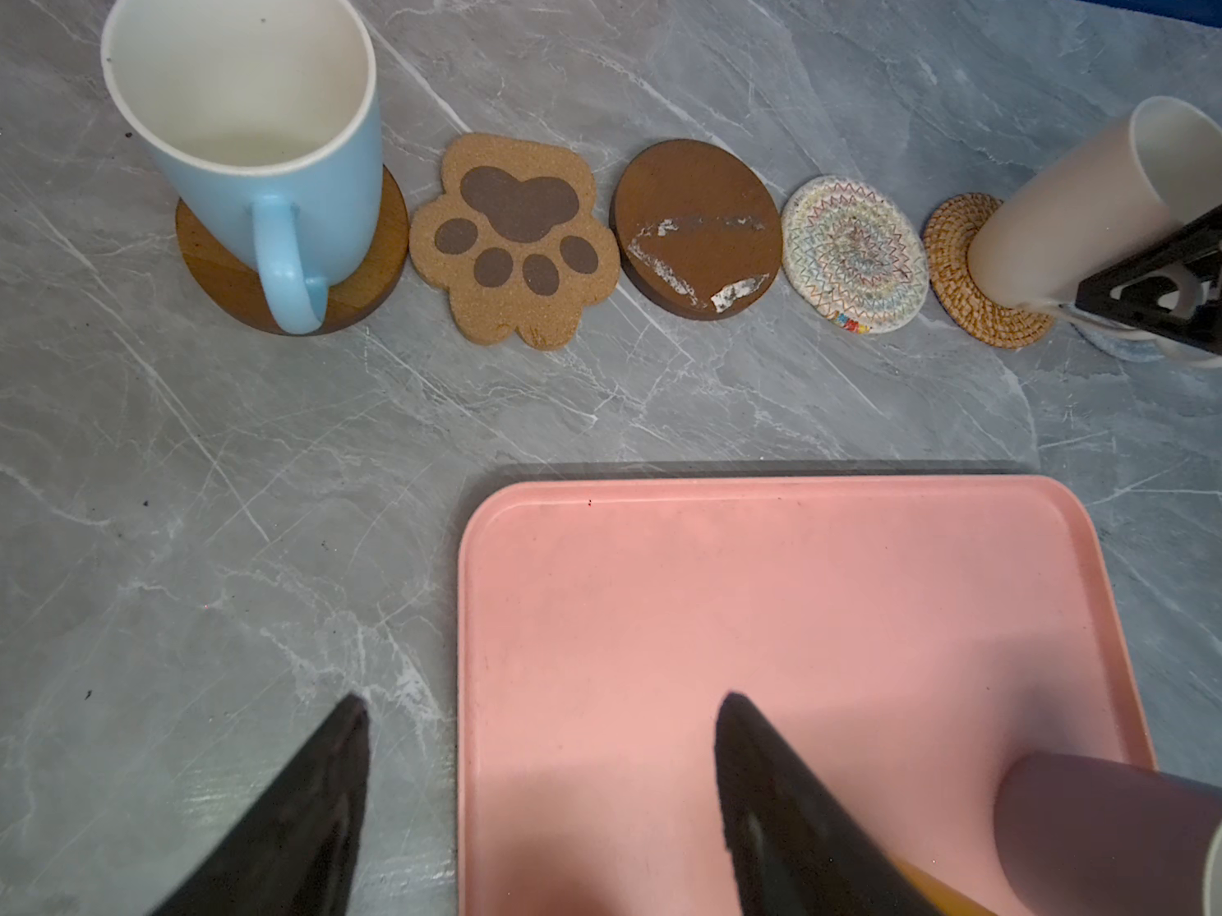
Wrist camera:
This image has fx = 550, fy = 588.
A grasp on the paw coaster at pixel x=512, y=243 requires a jaw opening of about 117 mm.
Along the camera's viewing axis, the brown disc at pixel x=698, y=229 is 330 mm out.
In terms of distance to the camera, between the light blue cup at pixel x=232, y=48 and the rattan coaster at pixel x=852, y=243 the larger belongs to the rattan coaster.
